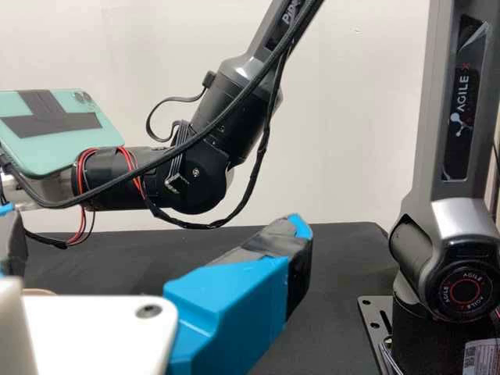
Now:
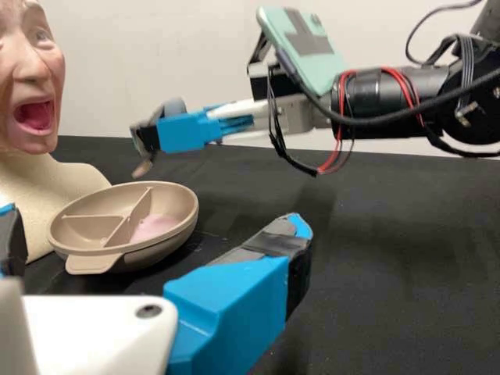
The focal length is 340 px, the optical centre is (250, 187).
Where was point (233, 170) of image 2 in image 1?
[115, 259]
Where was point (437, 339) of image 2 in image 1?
out of view
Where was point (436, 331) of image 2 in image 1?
out of view
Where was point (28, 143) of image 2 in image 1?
out of view
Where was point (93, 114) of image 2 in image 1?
out of view
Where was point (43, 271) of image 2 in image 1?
out of view
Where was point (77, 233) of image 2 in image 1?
out of view
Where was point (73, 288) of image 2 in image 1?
out of view
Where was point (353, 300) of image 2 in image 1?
out of view
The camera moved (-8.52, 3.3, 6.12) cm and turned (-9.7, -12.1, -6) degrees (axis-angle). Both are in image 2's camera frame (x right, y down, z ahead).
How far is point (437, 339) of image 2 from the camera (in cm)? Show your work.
In image 1: out of view, so can't triangulate
Estimated depth ≈ 29.5 cm
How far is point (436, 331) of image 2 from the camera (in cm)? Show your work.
In image 1: out of view, so can't triangulate
Estimated depth ≈ 30.2 cm
